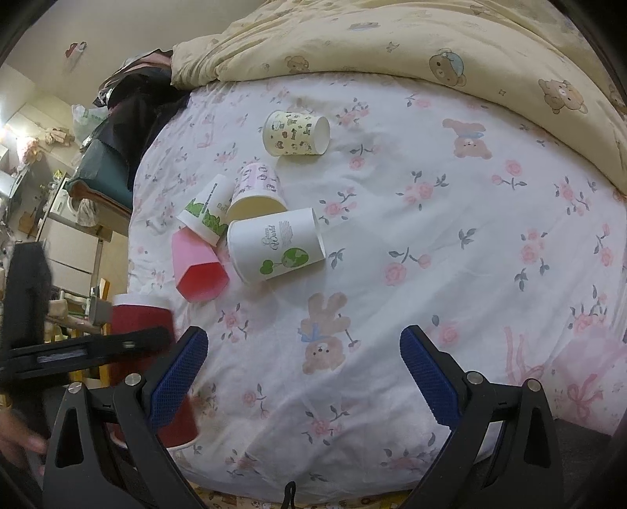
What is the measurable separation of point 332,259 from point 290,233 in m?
0.056

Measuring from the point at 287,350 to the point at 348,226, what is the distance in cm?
13.9

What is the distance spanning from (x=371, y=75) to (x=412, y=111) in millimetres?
123

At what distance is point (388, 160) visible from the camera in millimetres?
242

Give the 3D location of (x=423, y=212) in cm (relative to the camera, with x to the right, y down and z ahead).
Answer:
(11.5, -4.6, 20.7)

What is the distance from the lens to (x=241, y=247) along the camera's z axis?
21.2 cm

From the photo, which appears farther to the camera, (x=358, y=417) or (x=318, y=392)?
(x=318, y=392)

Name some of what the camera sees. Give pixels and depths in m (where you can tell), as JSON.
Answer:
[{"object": "yellow bear quilt", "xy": [392, 39]}, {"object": "sheet", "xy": [431, 235], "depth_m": 0.197}]

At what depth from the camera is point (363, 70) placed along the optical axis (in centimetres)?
28.9

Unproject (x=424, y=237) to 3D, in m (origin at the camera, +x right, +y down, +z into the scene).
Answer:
(0.111, -0.021, 0.200)

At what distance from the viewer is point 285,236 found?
0.210 meters

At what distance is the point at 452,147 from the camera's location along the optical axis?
202 millimetres

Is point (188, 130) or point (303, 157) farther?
point (188, 130)

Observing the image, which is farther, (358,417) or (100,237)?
(100,237)

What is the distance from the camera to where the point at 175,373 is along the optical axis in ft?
0.252

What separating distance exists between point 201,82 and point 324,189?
78.1 centimetres

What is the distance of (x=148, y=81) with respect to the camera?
2.258 ft

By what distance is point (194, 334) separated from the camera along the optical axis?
9.9 cm
